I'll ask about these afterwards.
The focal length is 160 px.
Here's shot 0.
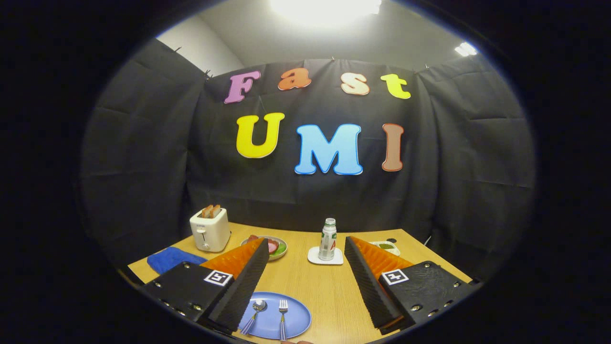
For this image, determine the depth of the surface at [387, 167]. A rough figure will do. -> 770 mm
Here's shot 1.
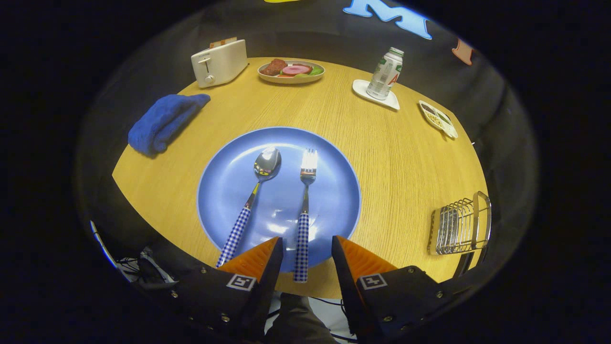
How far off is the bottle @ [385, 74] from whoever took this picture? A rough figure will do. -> 264 mm
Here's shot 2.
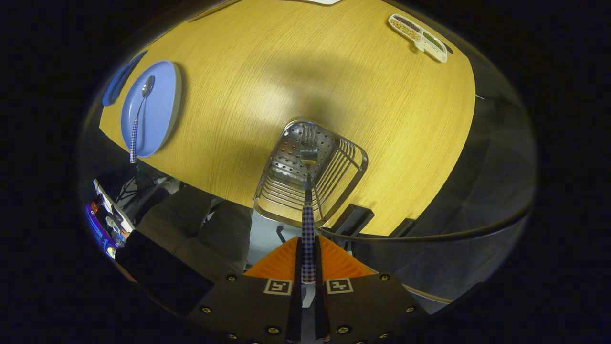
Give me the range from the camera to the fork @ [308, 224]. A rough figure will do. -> 144 mm
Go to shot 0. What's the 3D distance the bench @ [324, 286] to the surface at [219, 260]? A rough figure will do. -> 424 mm
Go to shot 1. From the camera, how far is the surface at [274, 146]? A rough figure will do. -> 224 mm
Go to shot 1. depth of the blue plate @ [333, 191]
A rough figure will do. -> 201 mm
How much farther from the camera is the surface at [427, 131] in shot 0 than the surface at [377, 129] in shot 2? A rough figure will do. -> 474 mm
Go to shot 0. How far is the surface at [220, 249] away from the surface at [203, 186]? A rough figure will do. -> 586 mm
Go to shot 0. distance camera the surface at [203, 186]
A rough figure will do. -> 880 mm
